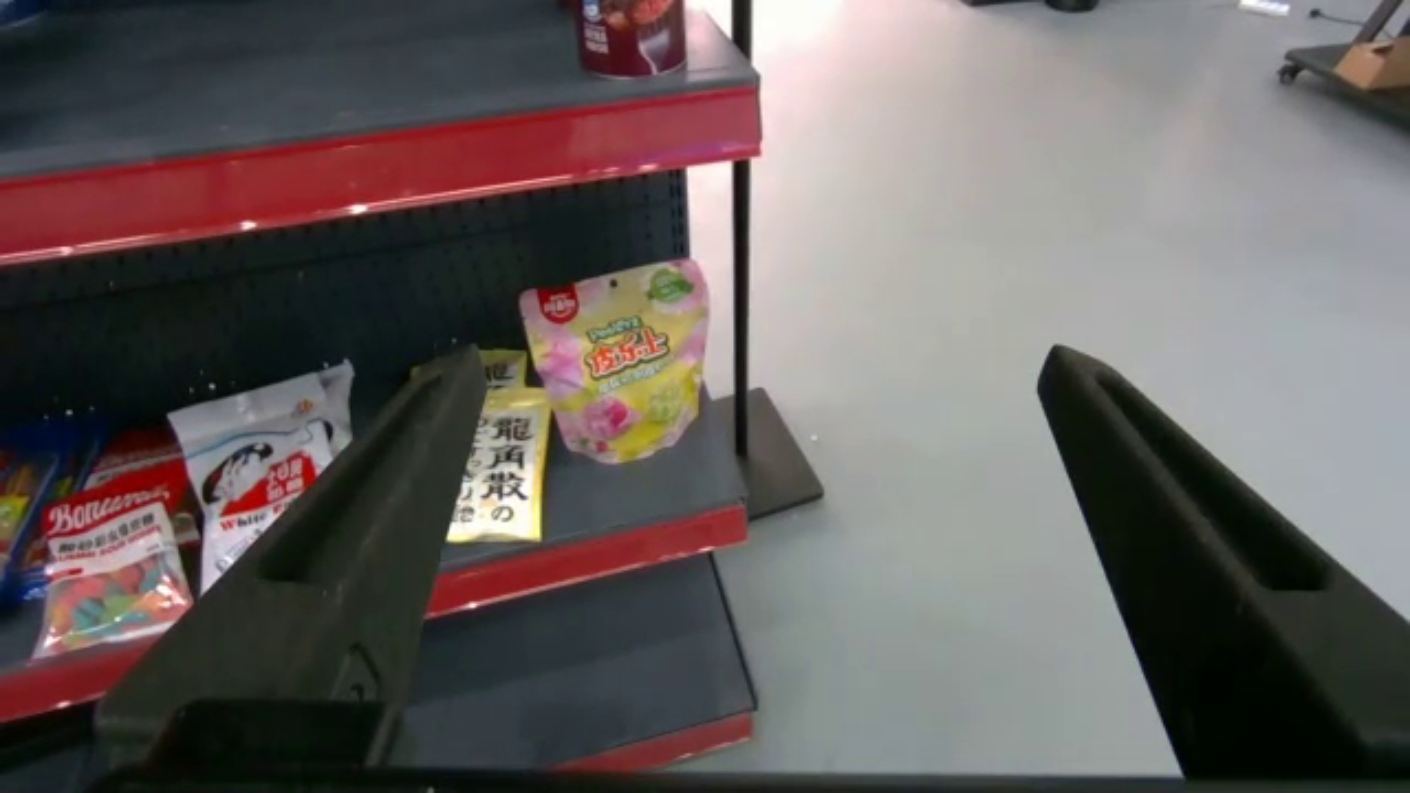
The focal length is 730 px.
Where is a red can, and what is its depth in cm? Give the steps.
Pixel: (644, 47)
Endpoints: (580, 38), (684, 38)
Size in pixels = 684 - 580 = 104 px
Actual size ~ 5.9 cm
Depth = focal length * actual size / size in pixels = 730 * 5.9 / 104 = 41.4 cm
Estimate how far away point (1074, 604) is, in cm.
122.9
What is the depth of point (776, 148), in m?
2.208
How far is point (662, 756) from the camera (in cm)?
97.5
